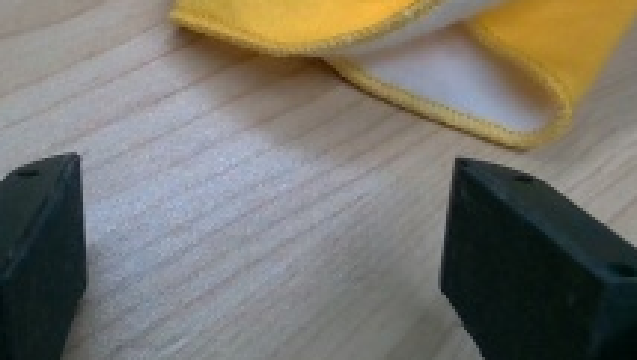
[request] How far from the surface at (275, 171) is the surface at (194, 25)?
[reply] That's roughly 0.032 meters.
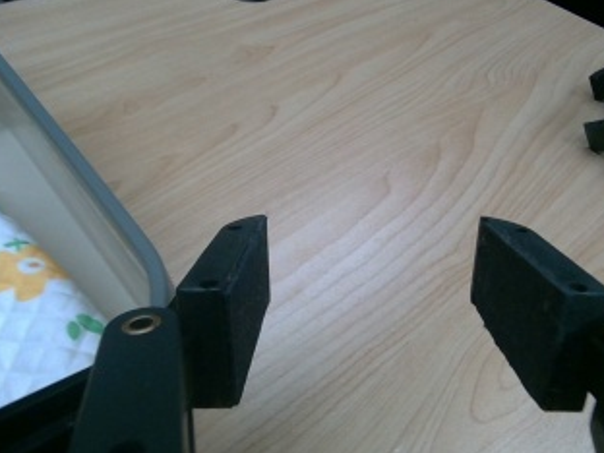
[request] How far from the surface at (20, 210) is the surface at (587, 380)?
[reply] That's roughly 0.261 meters.
